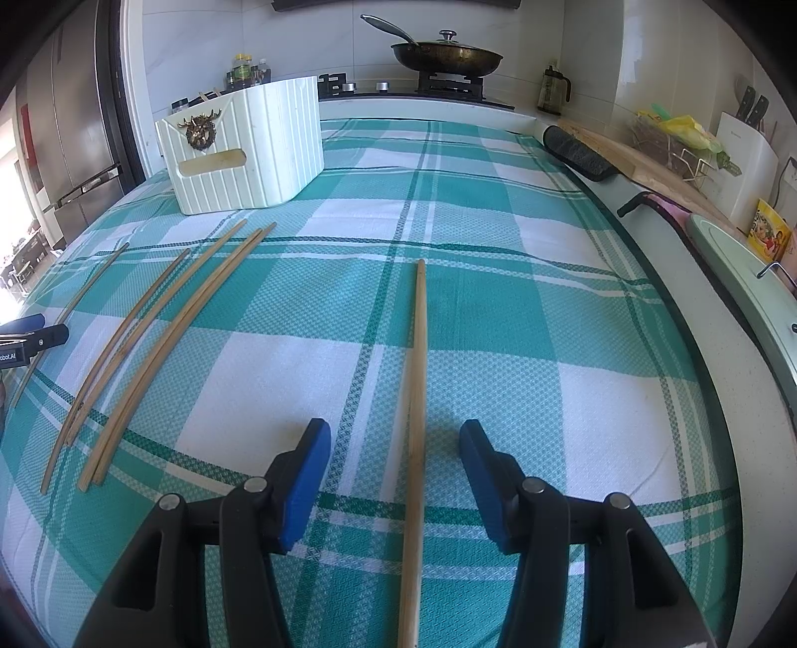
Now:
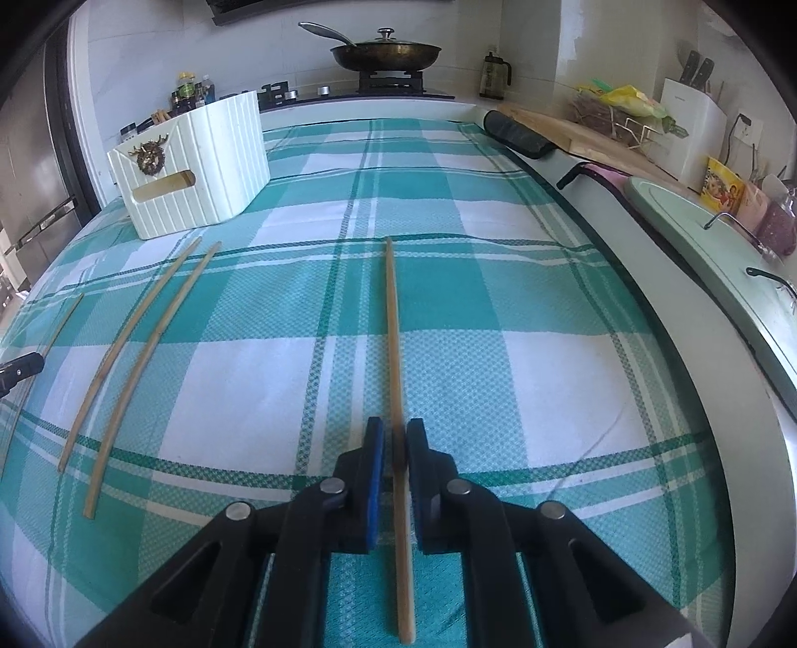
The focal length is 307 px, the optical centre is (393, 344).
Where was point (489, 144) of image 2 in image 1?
[548, 160]
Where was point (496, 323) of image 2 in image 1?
[552, 353]
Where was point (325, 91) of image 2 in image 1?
[384, 87]
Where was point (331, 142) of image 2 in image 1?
[388, 138]
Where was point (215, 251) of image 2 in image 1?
[260, 236]
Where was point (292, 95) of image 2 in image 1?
[350, 87]
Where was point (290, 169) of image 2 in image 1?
[345, 161]
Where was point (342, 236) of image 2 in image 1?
[397, 237]
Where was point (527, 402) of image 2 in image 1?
[574, 442]
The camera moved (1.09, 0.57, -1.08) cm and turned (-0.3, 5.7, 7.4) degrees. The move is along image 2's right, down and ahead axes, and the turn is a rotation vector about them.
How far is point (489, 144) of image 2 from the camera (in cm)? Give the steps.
In image 1: (548, 160)
Lens distortion: too large to triangulate
Estimated depth ≈ 41.8 cm
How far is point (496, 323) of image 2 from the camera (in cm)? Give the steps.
In image 1: (552, 353)
Lens distortion: too large to triangulate
Estimated depth ≈ 16.6 cm
